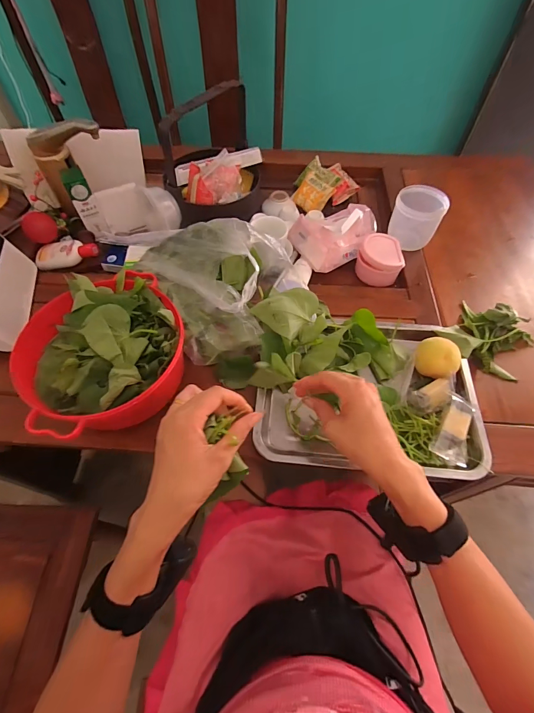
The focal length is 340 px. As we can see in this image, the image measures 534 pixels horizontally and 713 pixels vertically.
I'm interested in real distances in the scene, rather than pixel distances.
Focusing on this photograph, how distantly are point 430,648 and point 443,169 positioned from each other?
3.085 ft

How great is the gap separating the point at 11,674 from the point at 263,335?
671 millimetres

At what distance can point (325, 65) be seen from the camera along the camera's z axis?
4.424 ft

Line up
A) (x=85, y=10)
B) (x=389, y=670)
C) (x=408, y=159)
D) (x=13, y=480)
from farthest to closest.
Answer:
1. (x=85, y=10)
2. (x=13, y=480)
3. (x=408, y=159)
4. (x=389, y=670)

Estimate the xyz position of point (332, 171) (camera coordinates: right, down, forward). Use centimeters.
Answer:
(15.4, -43.2, 79.3)

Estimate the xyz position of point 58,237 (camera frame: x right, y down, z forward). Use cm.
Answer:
(-42.7, -24.4, 69.5)

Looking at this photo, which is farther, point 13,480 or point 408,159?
point 13,480

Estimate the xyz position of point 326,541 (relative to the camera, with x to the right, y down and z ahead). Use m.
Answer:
(0.108, 0.335, 0.613)

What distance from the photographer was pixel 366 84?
4.398ft

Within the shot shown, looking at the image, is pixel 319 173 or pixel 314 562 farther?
pixel 319 173

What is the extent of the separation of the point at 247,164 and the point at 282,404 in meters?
0.561

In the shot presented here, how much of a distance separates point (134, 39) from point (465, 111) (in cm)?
115.4

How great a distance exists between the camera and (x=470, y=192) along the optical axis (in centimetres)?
76.5

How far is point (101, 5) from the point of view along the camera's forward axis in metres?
1.072

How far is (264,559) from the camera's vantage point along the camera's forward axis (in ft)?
1.847

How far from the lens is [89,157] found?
0.724m

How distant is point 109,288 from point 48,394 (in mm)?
170

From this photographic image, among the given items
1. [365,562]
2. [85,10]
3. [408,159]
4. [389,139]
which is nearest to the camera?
[365,562]

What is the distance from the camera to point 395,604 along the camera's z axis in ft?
1.678

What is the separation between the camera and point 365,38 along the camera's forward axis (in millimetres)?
1245

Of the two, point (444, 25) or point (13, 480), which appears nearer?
point (13, 480)

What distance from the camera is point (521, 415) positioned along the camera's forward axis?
494mm

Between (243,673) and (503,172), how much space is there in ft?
3.541
